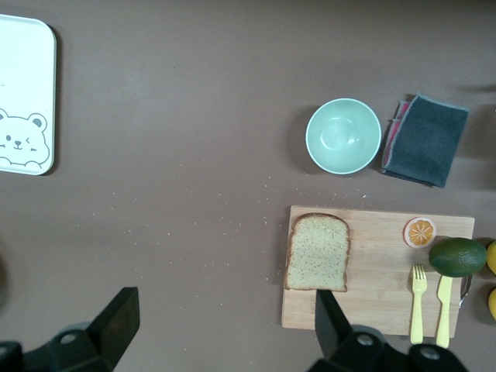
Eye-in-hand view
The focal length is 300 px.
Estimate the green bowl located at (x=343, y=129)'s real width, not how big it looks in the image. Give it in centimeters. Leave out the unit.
11.8
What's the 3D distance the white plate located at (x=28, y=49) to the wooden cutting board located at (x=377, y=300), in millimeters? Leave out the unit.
769
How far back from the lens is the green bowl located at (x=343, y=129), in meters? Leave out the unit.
0.510
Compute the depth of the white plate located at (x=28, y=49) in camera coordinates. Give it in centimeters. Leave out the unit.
51.6
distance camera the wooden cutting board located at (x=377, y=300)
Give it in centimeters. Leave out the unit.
55.5
